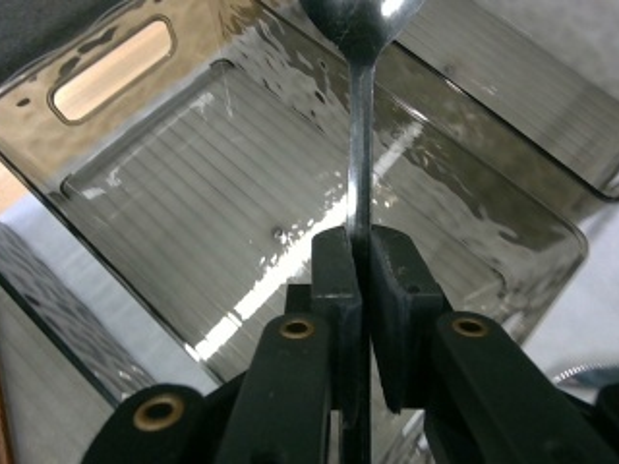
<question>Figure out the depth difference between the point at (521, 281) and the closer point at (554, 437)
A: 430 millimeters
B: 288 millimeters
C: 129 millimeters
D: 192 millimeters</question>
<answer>D</answer>
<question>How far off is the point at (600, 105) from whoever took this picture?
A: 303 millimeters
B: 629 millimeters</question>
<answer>A</answer>
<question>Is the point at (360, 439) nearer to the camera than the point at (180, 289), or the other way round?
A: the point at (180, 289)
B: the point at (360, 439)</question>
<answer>B</answer>
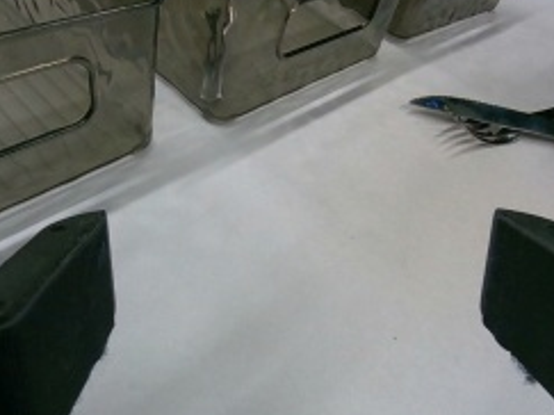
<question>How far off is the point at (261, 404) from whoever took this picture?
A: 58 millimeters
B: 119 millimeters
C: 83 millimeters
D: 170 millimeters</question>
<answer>D</answer>
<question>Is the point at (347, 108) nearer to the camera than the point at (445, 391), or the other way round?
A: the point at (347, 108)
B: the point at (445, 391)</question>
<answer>B</answer>
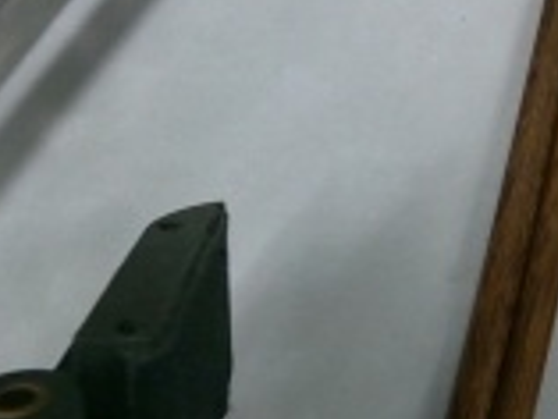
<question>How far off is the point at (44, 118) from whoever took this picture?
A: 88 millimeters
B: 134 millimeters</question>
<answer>B</answer>
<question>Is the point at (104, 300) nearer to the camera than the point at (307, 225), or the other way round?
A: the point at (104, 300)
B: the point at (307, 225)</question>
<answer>A</answer>
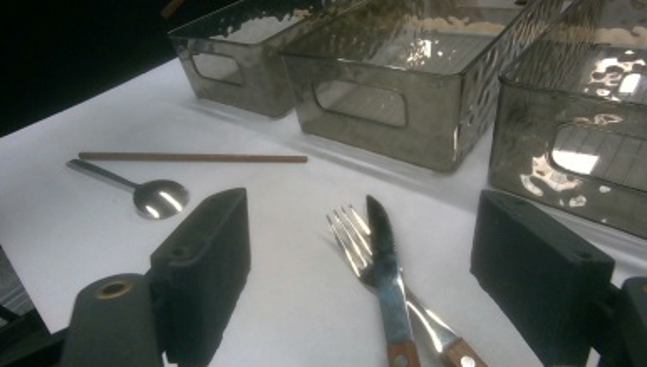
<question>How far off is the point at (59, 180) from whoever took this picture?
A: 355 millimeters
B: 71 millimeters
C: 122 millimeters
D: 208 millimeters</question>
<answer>A</answer>
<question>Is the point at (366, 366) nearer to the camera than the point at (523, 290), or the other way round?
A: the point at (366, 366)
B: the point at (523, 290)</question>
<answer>B</answer>
